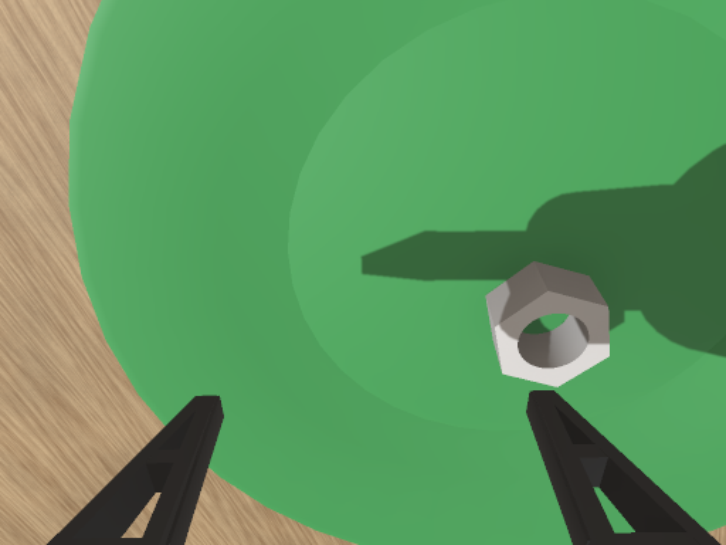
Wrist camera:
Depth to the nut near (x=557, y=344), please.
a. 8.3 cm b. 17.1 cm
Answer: b
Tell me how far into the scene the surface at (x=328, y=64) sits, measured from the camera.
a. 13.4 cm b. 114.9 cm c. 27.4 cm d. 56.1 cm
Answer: a
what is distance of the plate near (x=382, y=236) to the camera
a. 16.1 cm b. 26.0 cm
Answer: a
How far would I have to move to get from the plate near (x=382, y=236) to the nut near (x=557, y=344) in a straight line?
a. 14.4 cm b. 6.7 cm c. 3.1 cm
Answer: b
